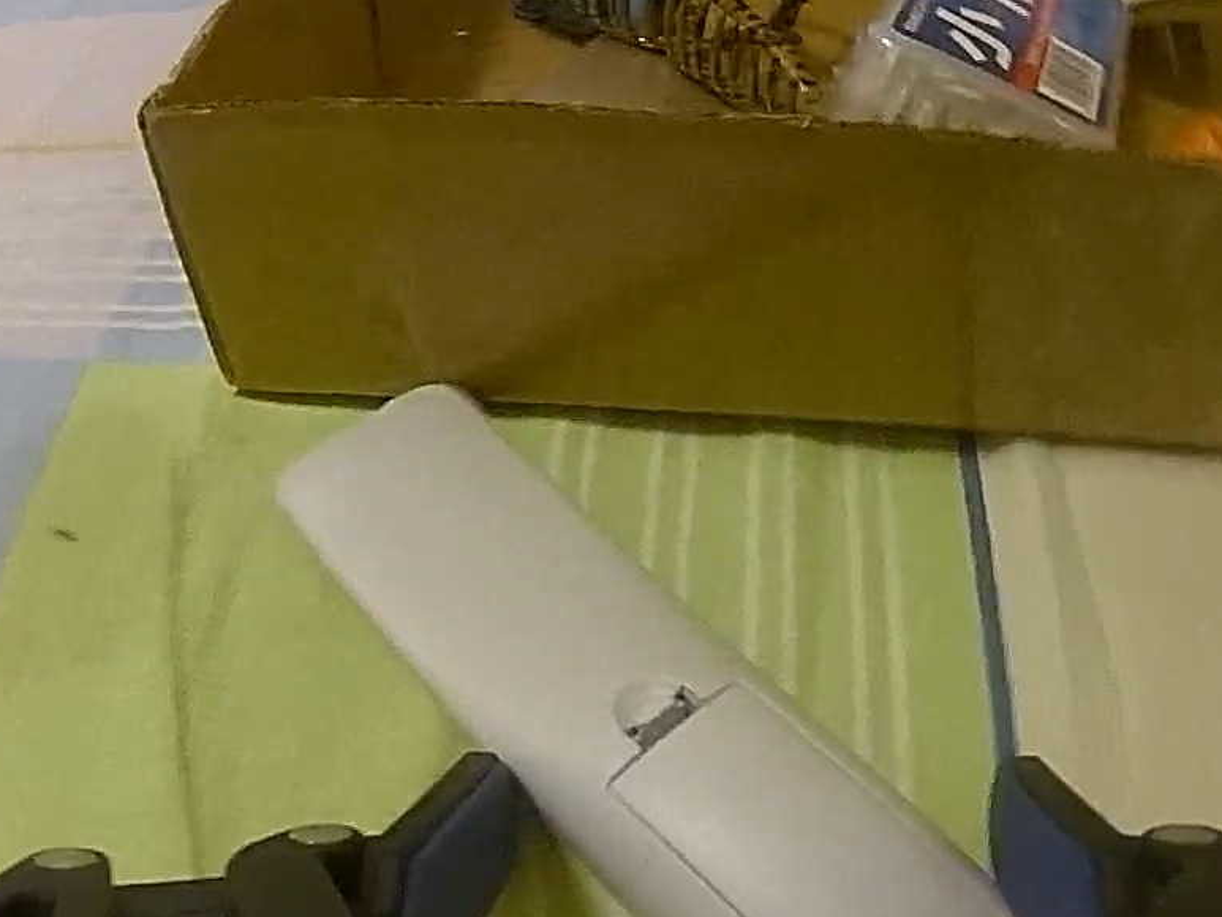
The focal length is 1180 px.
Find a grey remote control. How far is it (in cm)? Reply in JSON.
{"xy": [675, 743], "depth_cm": 16.2}
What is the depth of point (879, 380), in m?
0.203
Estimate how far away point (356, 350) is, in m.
0.200
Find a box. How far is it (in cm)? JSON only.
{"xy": [947, 285], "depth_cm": 18.4}
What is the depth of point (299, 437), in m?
0.207
